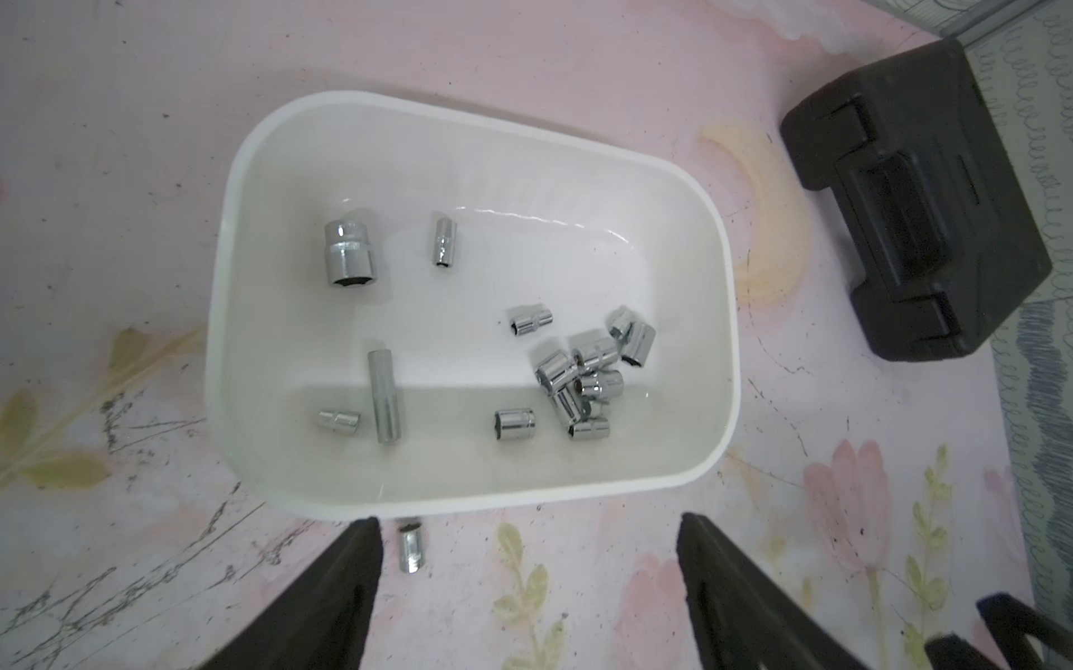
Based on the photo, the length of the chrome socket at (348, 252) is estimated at 0.032 m.
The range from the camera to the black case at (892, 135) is 0.288 m.
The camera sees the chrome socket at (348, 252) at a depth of 0.193 m.
